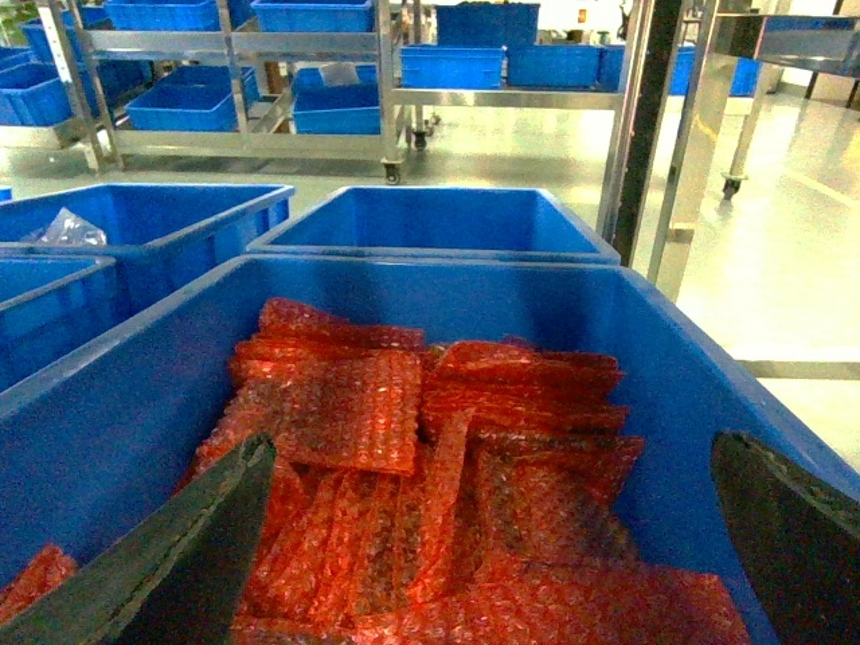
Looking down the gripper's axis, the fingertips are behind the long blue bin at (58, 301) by 11 inches.
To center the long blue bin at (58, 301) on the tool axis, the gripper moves 12 inches to the left and 4 inches down.
